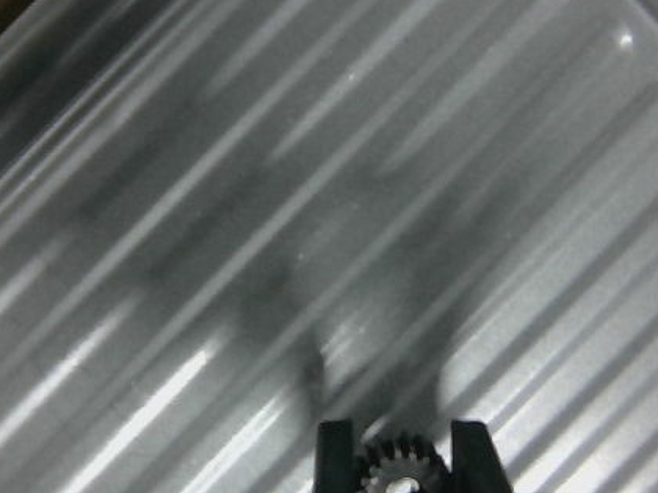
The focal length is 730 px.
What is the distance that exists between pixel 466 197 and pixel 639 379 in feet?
0.196

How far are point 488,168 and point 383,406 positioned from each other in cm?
5.9

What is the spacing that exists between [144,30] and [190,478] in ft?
0.328

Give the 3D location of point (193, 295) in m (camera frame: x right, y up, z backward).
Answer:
(-0.030, -0.011, -0.164)

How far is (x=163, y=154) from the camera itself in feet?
0.524

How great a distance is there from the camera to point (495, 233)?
0.543 feet

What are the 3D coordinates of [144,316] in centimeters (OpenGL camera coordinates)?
(-4.1, -1.6, -16.4)

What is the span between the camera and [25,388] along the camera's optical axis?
0.164m

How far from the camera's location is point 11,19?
15.6 cm

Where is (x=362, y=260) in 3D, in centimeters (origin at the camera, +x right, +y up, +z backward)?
(0.8, -0.3, -16.5)

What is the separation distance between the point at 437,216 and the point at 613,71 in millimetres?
52

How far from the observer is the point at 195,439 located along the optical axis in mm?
168

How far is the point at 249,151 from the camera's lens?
0.161 meters

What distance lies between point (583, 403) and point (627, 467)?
19mm

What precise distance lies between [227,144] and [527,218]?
7.0 centimetres

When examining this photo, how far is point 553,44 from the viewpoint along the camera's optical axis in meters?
0.161

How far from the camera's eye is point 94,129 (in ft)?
0.520

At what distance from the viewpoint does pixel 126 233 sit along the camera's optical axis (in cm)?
16.1
